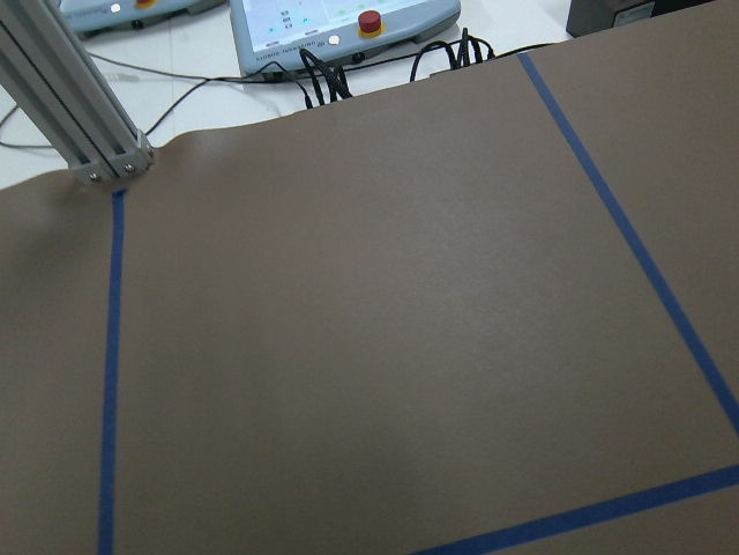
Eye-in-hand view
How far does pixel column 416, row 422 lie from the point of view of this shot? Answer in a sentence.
Measured from the camera, pixel column 416, row 422 is 34.7 cm away.

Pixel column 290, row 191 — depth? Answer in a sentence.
In camera coordinates, pixel column 290, row 191 has a depth of 47.5 cm.

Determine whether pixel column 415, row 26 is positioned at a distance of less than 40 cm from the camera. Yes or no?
No

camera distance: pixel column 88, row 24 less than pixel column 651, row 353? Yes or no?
No

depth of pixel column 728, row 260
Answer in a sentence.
The camera sees pixel column 728, row 260 at a depth of 37.7 cm.

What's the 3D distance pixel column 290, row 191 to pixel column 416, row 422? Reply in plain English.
Straight-line distance, pixel column 290, row 191 to pixel column 416, row 422: 23.6 cm.

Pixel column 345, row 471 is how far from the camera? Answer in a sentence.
Seen from the camera, pixel column 345, row 471 lies at a depth of 33.7 cm.

